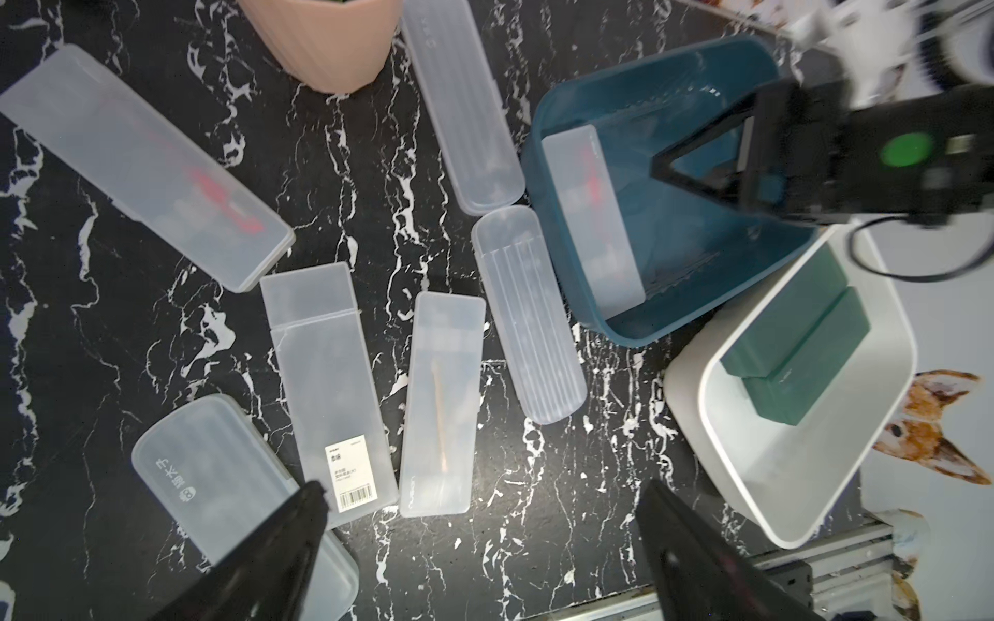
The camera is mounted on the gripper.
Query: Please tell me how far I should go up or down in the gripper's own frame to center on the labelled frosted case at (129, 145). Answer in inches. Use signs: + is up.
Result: 2.7
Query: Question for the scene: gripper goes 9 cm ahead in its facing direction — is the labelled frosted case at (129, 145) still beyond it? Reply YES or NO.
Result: YES
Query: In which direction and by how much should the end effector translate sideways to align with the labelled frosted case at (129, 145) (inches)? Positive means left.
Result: 10.7
